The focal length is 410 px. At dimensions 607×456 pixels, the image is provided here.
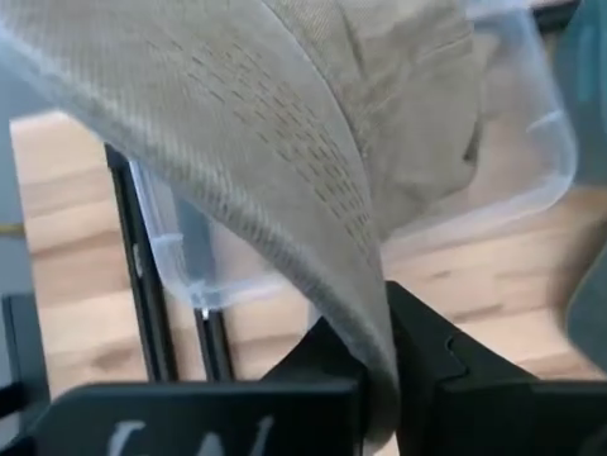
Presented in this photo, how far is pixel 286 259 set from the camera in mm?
64

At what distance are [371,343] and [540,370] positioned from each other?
0.36m

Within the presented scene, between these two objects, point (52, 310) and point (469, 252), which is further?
point (52, 310)

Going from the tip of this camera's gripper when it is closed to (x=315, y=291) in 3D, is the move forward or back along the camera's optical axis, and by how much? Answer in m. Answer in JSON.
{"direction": "back", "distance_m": 0.042}

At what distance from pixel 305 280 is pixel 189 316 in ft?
1.17

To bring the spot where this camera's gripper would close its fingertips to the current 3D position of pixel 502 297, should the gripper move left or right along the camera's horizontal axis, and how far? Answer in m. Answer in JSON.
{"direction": "right", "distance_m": 0.163}

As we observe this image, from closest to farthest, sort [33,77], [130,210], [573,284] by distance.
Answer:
[33,77]
[573,284]
[130,210]

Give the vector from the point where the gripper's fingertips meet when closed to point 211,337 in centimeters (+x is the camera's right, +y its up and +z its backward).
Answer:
(-10.3, -8.1, -27.8)

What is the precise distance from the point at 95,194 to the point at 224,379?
0.733 ft

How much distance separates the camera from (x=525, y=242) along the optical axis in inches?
14.17

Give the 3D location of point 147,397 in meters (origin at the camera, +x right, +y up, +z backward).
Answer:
(-0.013, -0.014, -0.035)

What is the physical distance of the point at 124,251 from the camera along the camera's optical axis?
407mm

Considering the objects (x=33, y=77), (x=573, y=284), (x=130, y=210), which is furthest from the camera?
(x=130, y=210)

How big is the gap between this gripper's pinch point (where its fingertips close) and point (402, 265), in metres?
0.28

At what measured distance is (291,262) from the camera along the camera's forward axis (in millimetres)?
64

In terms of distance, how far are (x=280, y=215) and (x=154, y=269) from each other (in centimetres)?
36.6

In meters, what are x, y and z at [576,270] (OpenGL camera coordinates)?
(0.248, -0.039, -0.351)

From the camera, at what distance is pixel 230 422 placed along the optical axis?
0.116ft

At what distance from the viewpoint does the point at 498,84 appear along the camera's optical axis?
1.184ft

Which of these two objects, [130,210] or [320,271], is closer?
[320,271]

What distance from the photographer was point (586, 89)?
28.4 cm

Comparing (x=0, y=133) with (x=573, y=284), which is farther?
(x=0, y=133)

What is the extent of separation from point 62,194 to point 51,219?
0.092ft

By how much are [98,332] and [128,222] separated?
0.11 meters

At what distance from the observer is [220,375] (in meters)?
0.38

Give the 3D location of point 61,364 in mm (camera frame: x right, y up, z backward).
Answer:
(-239, -135, -420)

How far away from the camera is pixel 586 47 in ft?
0.94
